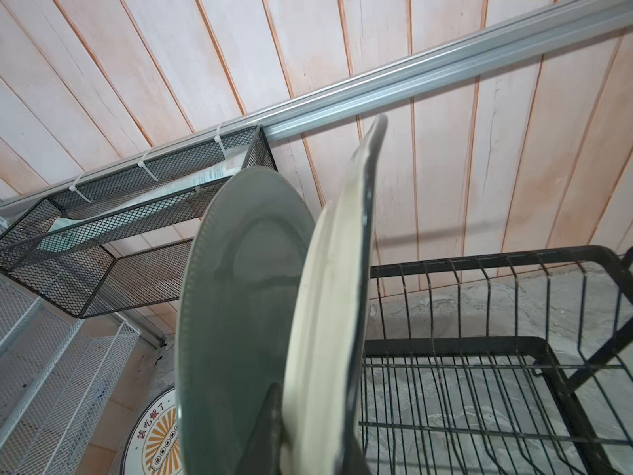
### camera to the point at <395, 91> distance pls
About 29.5 cm

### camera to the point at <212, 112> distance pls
About 34.1 cm

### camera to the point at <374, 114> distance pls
About 35.3 cm

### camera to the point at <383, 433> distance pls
About 39.1 cm

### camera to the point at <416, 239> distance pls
About 48.2 cm

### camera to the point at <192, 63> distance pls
About 30.8 cm

